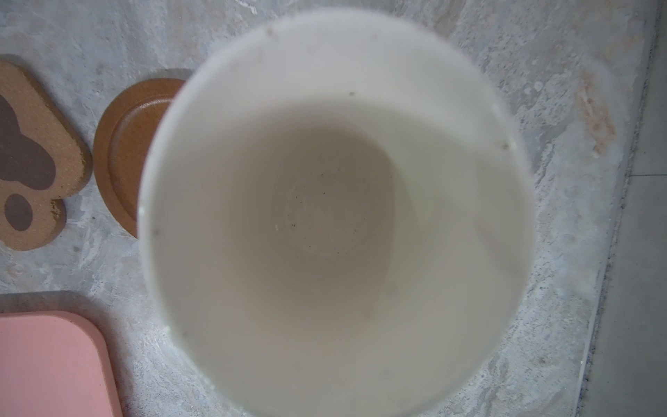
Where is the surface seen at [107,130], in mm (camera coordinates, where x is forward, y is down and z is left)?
(158, -60, 144)

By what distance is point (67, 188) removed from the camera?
16.8 centimetres

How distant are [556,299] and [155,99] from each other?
335mm

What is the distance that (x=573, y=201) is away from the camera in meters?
0.179

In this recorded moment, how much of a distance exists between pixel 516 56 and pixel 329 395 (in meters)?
0.225

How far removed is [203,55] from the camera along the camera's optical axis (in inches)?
6.33

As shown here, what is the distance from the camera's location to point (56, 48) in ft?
0.522

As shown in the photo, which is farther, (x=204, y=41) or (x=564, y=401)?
(x=564, y=401)

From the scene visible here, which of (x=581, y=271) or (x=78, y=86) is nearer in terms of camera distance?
(x=78, y=86)

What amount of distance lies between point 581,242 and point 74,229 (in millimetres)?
394

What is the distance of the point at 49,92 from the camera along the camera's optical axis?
0.163 meters

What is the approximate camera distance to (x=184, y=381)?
202 mm

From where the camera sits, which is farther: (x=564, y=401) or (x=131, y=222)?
(x=564, y=401)

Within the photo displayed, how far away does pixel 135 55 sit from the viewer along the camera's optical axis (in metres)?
0.160

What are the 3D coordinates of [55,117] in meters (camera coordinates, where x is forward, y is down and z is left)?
(0.160, -0.069, 0.181)

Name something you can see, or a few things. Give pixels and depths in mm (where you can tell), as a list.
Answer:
- light blue cup (332, 216): 149 mm
- paw coaster (32, 155)

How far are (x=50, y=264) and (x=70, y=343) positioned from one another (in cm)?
6.3

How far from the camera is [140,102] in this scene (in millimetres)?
156
